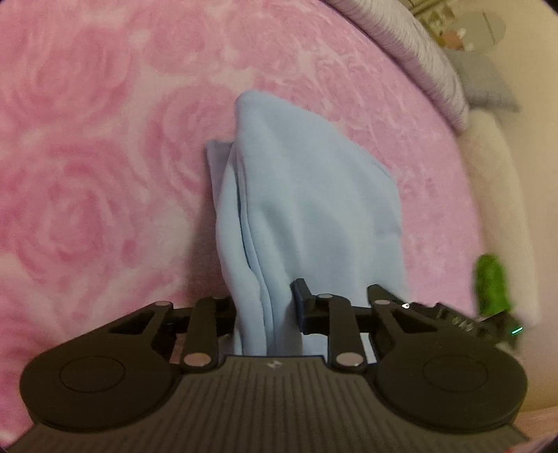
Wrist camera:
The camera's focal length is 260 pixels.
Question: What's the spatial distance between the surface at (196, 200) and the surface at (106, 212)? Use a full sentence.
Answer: The 3D distance between the surface at (196, 200) and the surface at (106, 212) comes to 6.4 cm.

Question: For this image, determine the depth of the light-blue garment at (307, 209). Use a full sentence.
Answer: The depth at the light-blue garment at (307, 209) is 16.7 cm.

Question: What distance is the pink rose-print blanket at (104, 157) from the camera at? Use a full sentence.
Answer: Looking through the camera, the pink rose-print blanket at (104, 157) is about 14.0 cm away.

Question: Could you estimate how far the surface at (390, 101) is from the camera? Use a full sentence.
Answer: The estimated depth of the surface at (390, 101) from the camera is 49.5 cm.

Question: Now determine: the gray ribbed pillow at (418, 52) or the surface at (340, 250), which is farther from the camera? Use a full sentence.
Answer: Of the pair the gray ribbed pillow at (418, 52) and the surface at (340, 250), the one farther out is the gray ribbed pillow at (418, 52).

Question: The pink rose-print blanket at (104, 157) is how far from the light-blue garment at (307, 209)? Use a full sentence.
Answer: The vector from the light-blue garment at (307, 209) to the pink rose-print blanket at (104, 157) has a length of 14.1 cm.

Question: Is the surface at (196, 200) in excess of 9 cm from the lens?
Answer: Yep

